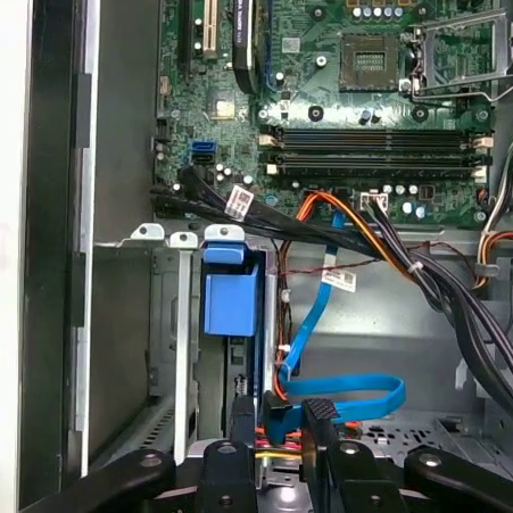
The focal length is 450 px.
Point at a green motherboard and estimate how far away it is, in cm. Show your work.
Position in the image: (333, 121)
Endpoints: (159, 85), (483, 98)
Size in pixels = sqrt((483 - 159)^2 + (98 - 85)^2) = 324 px
Physical size: about 23.9 cm
Depth = focal length * physical size / size in pixels = 450 * 23.9 / 324 = 33.2 cm
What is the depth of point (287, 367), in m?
0.27
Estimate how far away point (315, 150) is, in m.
0.33
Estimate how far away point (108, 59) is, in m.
0.22
